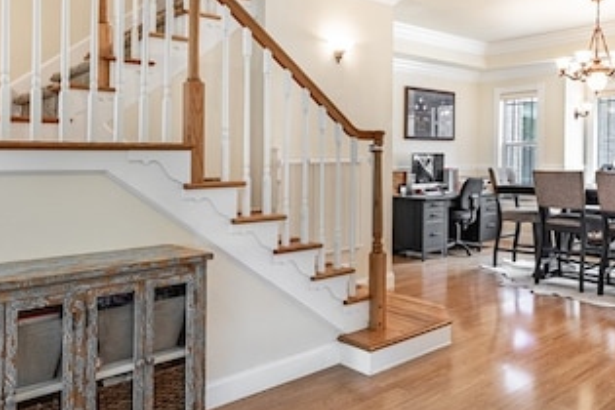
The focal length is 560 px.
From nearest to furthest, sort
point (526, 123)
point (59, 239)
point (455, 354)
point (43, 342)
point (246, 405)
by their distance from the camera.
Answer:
point (43, 342), point (59, 239), point (246, 405), point (455, 354), point (526, 123)

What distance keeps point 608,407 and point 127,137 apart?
125 inches

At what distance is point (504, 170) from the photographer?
324 inches

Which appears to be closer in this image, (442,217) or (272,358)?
(272,358)

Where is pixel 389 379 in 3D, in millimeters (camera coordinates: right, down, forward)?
(443, 924, 3035)

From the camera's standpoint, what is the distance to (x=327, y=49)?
14.7ft

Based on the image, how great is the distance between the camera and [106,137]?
125 inches

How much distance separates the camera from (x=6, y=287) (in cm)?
177

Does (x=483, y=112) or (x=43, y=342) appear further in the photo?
(x=483, y=112)

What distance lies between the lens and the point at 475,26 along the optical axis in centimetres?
651

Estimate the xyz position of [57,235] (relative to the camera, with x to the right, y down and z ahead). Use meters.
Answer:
(-0.96, 0.11, 2.23)

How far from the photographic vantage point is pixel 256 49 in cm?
429

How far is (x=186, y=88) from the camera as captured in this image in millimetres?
2579

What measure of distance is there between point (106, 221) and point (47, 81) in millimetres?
1960

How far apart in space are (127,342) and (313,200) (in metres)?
2.50

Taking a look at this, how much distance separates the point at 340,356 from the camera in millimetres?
3245

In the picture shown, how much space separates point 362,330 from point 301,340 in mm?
439

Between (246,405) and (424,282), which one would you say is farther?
(424,282)

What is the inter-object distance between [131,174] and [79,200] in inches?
9.2

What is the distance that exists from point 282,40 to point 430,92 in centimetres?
381

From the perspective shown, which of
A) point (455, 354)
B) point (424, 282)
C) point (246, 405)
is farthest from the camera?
point (424, 282)

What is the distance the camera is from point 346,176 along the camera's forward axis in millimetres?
4473

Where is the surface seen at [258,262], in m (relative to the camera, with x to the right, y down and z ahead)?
(-0.24, 0.28, 2.84)
